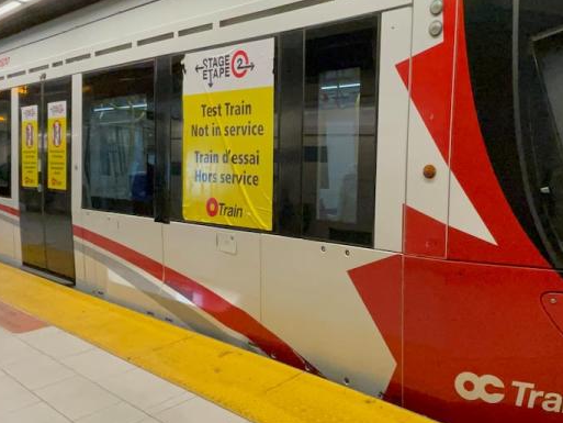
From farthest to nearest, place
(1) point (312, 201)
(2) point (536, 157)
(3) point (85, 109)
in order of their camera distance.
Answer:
(3) point (85, 109), (1) point (312, 201), (2) point (536, 157)

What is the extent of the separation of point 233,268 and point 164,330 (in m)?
0.93

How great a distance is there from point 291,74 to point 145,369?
6.88 ft

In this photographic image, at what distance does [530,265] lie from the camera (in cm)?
202

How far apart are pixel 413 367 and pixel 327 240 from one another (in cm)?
85

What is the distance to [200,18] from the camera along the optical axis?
3.69 metres

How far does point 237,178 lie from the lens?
136 inches

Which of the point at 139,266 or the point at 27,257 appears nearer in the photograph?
the point at 139,266

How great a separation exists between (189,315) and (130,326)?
0.51 m

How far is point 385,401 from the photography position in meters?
2.62

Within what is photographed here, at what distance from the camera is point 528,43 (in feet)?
6.55

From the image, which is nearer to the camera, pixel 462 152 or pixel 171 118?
pixel 462 152

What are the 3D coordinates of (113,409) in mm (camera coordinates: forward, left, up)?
(2940, 888, -1079)

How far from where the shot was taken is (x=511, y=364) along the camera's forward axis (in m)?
2.12

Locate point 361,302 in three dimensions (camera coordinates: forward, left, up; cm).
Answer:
(269, -45, -50)

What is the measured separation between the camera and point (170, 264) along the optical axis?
411 cm

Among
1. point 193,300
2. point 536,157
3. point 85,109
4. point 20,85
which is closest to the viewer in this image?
point 536,157

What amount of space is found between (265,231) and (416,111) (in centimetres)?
134

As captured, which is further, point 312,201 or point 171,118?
point 171,118

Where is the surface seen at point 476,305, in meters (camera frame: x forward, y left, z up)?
(2.20, -0.92, -0.45)

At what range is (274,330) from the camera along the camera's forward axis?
327 cm

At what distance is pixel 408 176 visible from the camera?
2396 millimetres

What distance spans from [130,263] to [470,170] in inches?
130
